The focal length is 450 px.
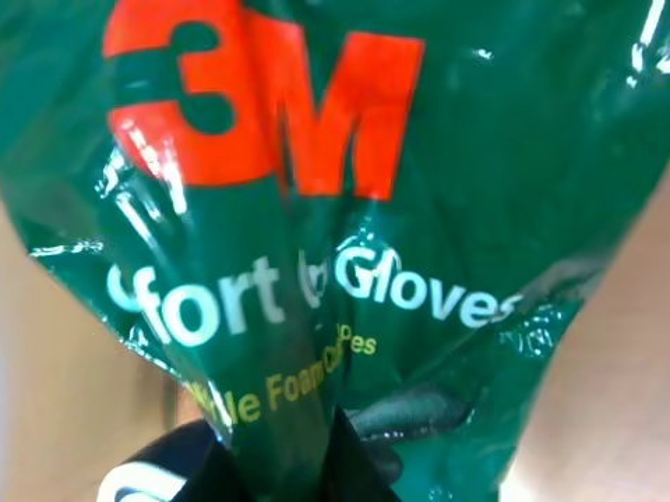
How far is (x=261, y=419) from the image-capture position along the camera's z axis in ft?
0.219

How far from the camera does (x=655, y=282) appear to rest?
0.598 ft

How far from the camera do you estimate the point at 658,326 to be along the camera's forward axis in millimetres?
183

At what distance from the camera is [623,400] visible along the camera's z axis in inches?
7.49

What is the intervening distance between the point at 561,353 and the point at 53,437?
26.1 centimetres

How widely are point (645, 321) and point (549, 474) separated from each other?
0.077 metres

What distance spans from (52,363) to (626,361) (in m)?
0.270

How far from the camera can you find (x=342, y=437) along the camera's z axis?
0.238 feet

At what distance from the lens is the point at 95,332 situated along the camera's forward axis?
23.9 centimetres

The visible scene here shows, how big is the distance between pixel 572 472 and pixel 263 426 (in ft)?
0.610

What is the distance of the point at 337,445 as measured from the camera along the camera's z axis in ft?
0.231

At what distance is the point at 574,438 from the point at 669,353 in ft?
0.166

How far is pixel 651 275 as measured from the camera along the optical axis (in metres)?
0.183

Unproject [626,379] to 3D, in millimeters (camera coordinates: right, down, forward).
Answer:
(114, 51, 189)

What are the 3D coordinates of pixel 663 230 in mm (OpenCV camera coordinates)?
(121, -8, 180)

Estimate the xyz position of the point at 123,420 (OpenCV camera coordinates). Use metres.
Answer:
(-0.128, 0.103, 0.262)

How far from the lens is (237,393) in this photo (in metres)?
0.066
